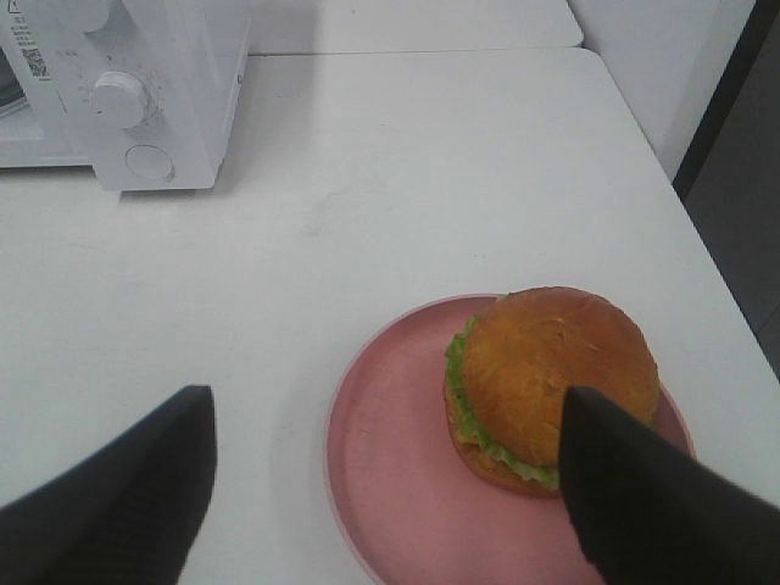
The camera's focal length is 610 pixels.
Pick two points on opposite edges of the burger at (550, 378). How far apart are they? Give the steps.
True size: about 11.7 cm
Edge pixels: (456, 447), (631, 321)
Apparent size = sqrt((631 - 456)^2 + (447 - 321)^2) = 216 px
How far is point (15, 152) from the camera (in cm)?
49.3
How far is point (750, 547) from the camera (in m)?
0.068
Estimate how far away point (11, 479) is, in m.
0.368
